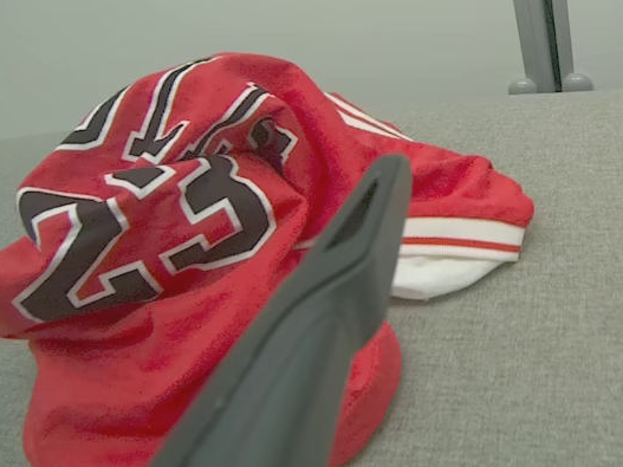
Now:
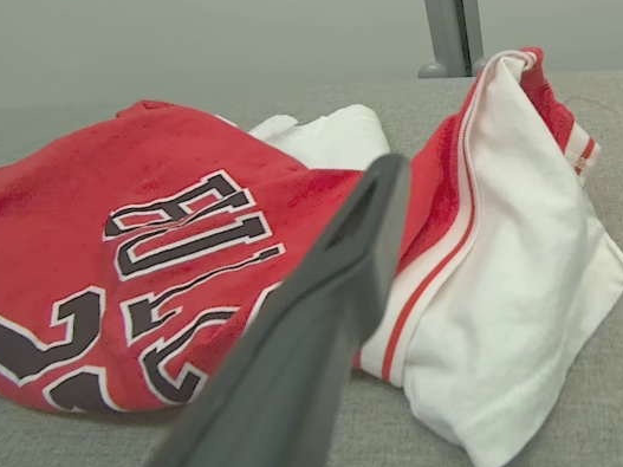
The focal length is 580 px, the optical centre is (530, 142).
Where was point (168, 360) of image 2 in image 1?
hidden
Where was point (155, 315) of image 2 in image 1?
hidden
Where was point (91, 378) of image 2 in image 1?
hidden
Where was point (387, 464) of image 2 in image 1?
out of view
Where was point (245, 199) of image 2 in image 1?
hidden
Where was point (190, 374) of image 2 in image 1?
hidden
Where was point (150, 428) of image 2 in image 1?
hidden
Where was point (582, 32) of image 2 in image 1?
out of view
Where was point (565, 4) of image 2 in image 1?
out of view
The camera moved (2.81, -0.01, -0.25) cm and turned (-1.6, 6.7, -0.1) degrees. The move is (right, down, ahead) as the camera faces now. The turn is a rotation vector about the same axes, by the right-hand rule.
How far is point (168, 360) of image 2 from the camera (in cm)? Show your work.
Same point in image 1: hidden, so can't triangulate
Depth ≈ 19.1 cm
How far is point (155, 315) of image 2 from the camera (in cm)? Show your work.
Same point in image 1: hidden, so can't triangulate
Depth ≈ 21.0 cm
